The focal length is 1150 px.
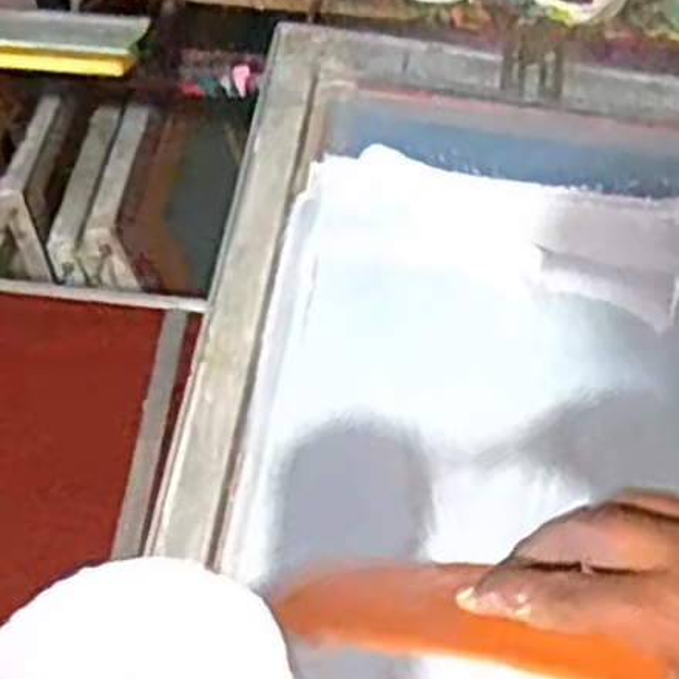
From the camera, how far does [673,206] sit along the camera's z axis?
0.933m

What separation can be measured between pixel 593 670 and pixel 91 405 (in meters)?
0.625

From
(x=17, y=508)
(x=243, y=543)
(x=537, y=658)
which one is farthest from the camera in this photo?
(x=17, y=508)

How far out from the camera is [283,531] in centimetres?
78.8

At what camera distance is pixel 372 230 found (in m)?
0.909

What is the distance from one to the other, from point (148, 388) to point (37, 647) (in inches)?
22.46

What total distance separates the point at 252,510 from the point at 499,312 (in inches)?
9.67

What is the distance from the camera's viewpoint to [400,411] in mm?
841

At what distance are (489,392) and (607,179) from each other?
22.4 centimetres

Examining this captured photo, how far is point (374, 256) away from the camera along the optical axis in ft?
2.946

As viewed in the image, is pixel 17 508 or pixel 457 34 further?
pixel 457 34

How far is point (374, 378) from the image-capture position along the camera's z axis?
0.847 m

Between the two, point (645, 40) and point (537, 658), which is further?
point (645, 40)

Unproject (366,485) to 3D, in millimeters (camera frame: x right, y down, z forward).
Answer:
(19, 100, 811)

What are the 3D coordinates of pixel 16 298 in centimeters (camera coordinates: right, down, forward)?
(-26.4, -3.4, 95.3)

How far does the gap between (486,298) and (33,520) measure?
0.374 metres

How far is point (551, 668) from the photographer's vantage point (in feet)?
1.169

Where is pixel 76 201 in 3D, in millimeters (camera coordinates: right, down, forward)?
(-246, -130, 1081)

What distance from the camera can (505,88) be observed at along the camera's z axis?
968 mm

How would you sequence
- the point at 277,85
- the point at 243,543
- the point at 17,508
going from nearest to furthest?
the point at 243,543 < the point at 17,508 < the point at 277,85

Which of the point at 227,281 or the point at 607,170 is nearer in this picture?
the point at 227,281

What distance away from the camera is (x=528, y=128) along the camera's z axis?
957 mm

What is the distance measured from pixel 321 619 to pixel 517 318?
1.534ft
